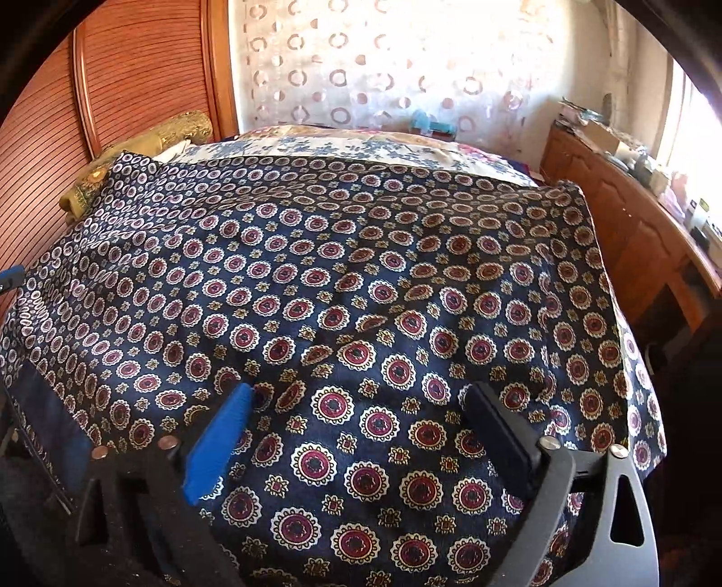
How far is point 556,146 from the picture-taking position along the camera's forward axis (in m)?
1.329

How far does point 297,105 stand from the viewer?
1.694m

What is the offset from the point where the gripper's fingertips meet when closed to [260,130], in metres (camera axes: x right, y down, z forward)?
(-0.524, -0.984, 1.077)

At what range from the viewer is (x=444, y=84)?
1401 millimetres

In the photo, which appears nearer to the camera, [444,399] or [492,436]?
[492,436]

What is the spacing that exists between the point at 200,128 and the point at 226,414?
1.863ft

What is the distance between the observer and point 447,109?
1.529 m

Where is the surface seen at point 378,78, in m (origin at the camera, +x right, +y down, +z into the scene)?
(0.136, -1.597, 1.459)

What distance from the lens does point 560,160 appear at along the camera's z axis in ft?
4.296

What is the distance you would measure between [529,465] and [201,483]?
9.4 cm

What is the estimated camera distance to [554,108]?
4.057ft

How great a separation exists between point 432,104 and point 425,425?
83.24 inches

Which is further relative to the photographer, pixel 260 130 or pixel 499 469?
pixel 260 130

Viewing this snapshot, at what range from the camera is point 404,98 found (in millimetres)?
1547

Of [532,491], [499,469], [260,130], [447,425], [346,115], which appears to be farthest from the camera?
[346,115]

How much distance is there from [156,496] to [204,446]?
0.087 feet

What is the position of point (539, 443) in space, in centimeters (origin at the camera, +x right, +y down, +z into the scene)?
(5.4, 4.0, 6.5)

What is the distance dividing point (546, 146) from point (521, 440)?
2.319m

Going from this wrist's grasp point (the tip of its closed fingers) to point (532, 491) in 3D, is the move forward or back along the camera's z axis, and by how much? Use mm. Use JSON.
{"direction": "back", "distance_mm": 78}

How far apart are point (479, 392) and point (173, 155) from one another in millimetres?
550

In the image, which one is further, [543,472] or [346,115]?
[346,115]

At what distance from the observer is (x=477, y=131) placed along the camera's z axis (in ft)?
5.176

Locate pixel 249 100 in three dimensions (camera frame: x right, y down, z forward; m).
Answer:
(-0.880, -1.677, 1.673)

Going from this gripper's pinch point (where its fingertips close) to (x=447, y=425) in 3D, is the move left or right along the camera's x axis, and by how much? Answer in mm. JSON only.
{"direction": "right", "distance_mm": 35}

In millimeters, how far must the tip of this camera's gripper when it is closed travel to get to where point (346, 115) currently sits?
2160

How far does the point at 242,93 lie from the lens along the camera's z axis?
5.319ft

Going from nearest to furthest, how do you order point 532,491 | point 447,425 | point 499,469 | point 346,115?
point 532,491 < point 499,469 < point 447,425 < point 346,115
